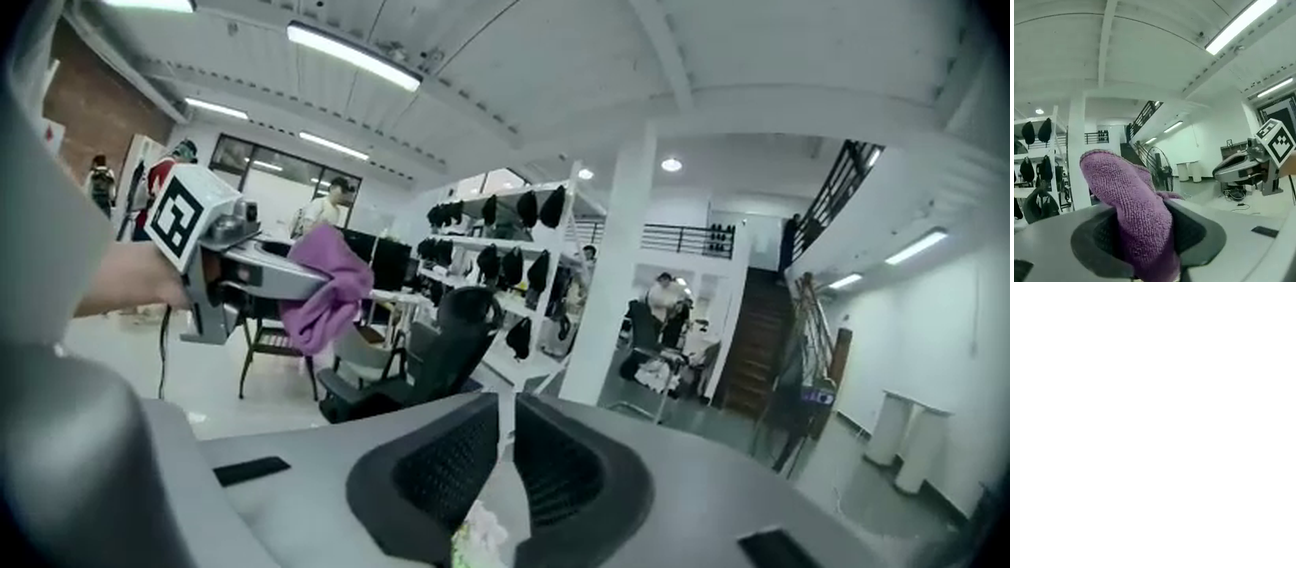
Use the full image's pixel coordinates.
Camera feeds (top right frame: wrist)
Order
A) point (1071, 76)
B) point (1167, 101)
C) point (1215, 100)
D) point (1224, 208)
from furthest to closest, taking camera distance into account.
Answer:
point (1215, 100)
point (1167, 101)
point (1224, 208)
point (1071, 76)

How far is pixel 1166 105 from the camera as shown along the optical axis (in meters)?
3.356

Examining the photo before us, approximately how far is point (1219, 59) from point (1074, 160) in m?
3.171

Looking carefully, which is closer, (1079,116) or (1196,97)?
(1079,116)

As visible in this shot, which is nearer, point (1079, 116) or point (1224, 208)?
point (1079, 116)

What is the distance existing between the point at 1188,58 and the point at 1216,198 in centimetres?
323.4

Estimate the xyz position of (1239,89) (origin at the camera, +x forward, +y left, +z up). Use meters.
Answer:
(2.707, -2.663, 1.615)

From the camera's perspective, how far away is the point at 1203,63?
71.19 inches

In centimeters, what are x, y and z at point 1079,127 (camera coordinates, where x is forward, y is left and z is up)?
(146.0, 120.6, 22.7)

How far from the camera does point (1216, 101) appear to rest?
314.9 centimetres

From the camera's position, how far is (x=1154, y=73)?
1983mm

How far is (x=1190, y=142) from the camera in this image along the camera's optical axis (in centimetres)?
417.5

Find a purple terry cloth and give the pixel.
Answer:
(1129, 197)

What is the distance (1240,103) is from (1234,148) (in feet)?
4.252

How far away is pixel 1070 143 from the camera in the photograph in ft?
4.297

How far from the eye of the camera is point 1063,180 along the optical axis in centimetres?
91.2

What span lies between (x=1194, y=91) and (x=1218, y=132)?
5.079 ft

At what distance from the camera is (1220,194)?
2.536 m
